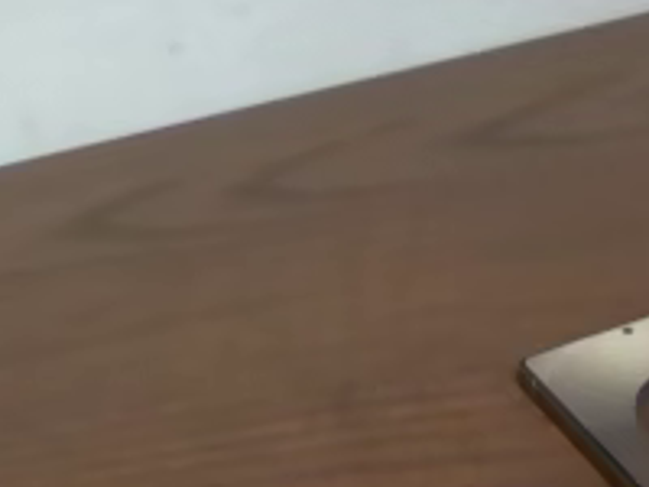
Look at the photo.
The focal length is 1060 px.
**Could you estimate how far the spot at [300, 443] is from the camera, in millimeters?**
364

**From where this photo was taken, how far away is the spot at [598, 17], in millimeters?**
646

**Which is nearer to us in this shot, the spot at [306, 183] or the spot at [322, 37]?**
spot at [306, 183]

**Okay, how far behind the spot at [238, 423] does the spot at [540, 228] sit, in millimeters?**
90

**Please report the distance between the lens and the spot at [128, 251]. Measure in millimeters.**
494

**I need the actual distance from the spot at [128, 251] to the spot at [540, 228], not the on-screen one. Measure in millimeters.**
179

